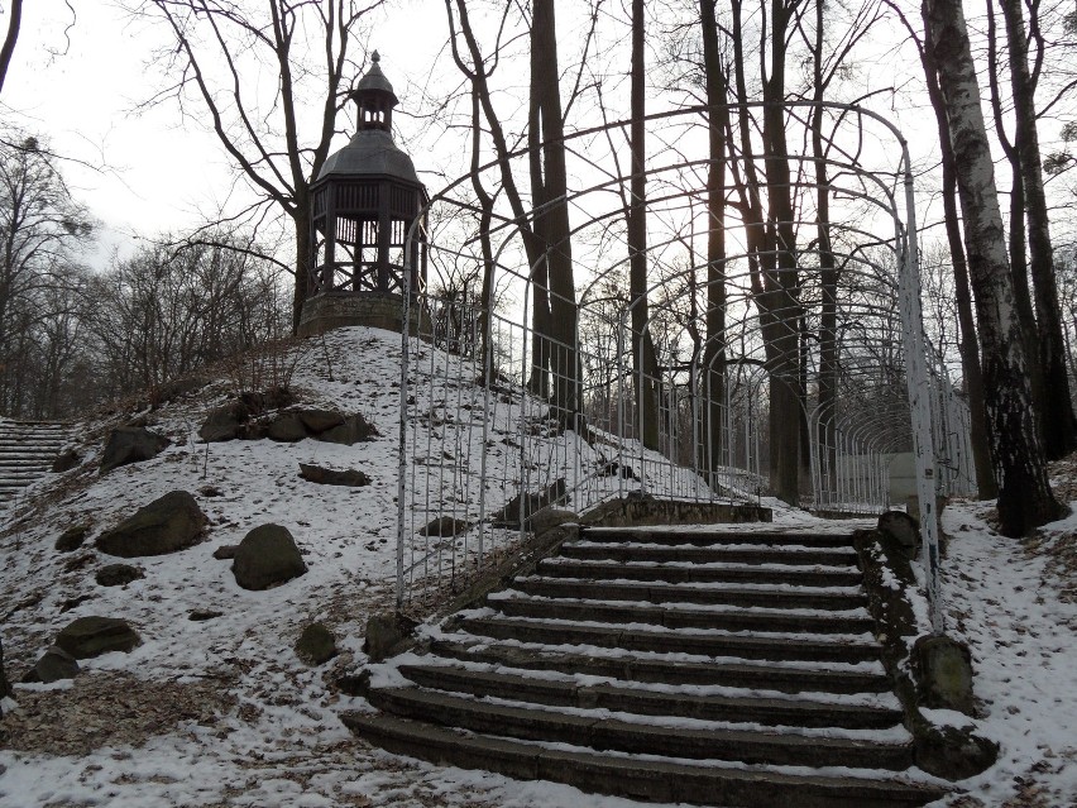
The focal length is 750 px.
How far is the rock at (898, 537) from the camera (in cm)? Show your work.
Opposite edges: (907, 513), (907, 557)
Real size ≈ 31.3 cm
Apparent size = 557 − 513 = 44 px
Depth = focal length × real size / apparent size = 750 × 31.3 / 44 = 533.5 cm
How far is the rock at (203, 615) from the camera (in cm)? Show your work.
Opposite edges: (188, 615), (223, 614)
Real size ≈ 30.7 cm
Apparent size = √((223 − 188)² + (615 − 614)²) = 35 px
Depth = focal length × real size / apparent size = 750 × 30.7 / 35 = 657.9 cm
